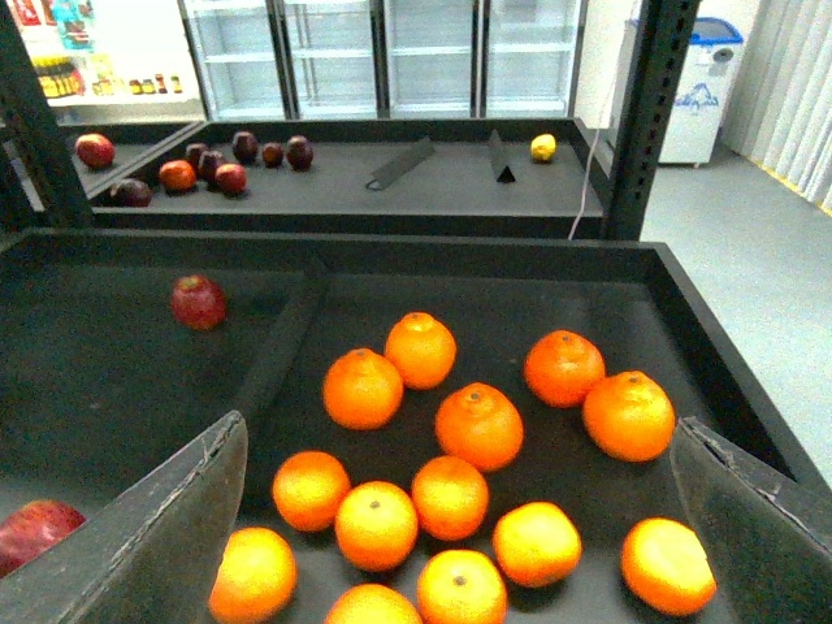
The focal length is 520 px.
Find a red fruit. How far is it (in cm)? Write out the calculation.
Location: (198, 299)
Opposite edges: (170, 302), (225, 302)
Size in the image = 225 − 170 = 55 px
Physical size ≈ 8.0 cm
Depth = focal length × physical size / size in the image = 520 × 8.0 / 55 = 75.6 cm
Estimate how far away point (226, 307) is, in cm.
86.8
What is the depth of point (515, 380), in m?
0.686
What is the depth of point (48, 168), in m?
0.980
